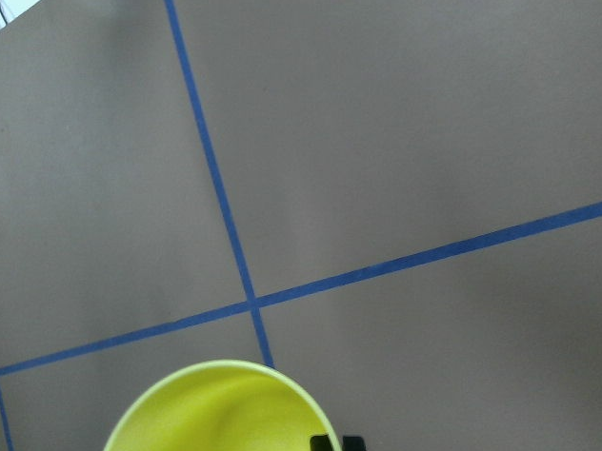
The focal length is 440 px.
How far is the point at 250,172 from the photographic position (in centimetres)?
41.8

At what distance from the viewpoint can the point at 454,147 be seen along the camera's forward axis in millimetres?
349

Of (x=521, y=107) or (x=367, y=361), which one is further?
(x=367, y=361)

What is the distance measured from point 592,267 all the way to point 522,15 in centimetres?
19.4

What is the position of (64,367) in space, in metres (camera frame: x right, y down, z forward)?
(-0.282, 0.170, 0.522)

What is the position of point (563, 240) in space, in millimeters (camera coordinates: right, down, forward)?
(193, 11, 323)

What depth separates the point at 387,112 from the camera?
368 millimetres

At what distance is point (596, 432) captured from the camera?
31.9 centimetres

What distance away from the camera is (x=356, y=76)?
376mm

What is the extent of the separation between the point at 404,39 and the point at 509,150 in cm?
12.4

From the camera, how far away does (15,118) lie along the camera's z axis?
53.8cm

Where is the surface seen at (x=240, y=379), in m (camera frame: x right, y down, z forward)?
(-0.029, 0.073, 0.208)

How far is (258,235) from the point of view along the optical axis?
16.46 inches

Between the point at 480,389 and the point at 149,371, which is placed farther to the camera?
the point at 149,371

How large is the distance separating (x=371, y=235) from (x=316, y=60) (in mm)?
163

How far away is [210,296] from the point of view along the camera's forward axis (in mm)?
440

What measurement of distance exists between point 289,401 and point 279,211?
0.685 feet

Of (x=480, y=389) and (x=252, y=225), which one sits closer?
(x=480, y=389)

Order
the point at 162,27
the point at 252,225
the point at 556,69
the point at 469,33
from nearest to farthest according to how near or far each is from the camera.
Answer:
the point at 556,69 → the point at 469,33 → the point at 252,225 → the point at 162,27

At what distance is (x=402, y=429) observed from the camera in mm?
373

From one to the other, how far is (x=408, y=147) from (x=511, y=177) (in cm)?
8.2

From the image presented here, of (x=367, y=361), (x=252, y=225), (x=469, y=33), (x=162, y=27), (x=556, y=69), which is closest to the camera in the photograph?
(x=556, y=69)

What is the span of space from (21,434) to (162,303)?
29.3 centimetres
